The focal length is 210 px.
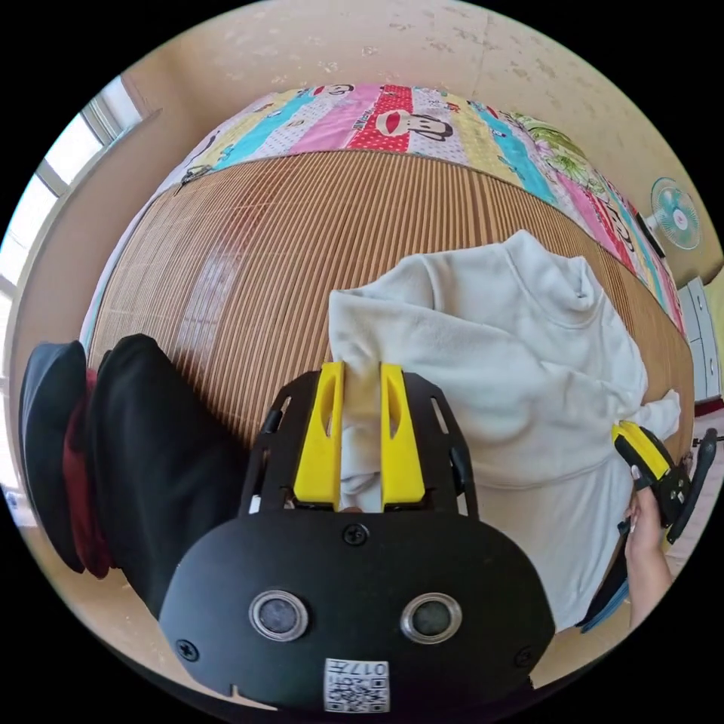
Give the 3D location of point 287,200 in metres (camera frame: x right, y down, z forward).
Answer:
(-0.105, -0.226, 0.220)

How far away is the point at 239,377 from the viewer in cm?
18.8

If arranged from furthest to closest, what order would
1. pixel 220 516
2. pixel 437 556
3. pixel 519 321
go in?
pixel 519 321
pixel 220 516
pixel 437 556

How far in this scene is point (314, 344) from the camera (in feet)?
0.619

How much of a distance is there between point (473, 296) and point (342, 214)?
6.87 inches

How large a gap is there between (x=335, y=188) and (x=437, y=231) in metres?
0.145

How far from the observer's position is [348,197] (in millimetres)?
215

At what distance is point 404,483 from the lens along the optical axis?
6.5 cm

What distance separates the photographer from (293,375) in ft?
0.607

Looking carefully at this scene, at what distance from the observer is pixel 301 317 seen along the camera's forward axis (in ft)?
0.634

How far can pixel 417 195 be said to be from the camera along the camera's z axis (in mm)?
212

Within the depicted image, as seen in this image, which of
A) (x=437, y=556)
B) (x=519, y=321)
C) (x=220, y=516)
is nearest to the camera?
(x=437, y=556)

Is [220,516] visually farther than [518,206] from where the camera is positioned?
No

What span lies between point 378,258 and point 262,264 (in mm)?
130

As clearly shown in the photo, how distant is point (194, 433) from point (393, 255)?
9.59 inches

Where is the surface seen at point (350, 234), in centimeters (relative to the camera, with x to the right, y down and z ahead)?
(-1.7, -14.9, 20.6)

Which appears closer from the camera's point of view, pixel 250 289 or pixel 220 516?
pixel 220 516

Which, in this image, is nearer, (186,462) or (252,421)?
(186,462)

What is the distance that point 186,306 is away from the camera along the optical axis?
204mm

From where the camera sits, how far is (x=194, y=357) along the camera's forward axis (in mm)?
194

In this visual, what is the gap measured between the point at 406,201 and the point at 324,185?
11.5 cm

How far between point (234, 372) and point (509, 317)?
273 mm

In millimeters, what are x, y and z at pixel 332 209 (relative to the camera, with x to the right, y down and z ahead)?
(-41, -194, 213)
